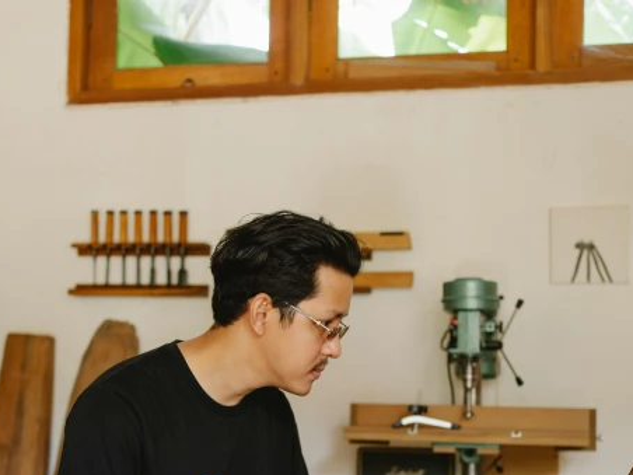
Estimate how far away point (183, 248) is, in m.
4.21
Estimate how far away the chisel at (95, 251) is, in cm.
429.3
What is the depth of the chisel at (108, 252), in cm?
427.3
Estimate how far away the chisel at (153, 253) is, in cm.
423.0
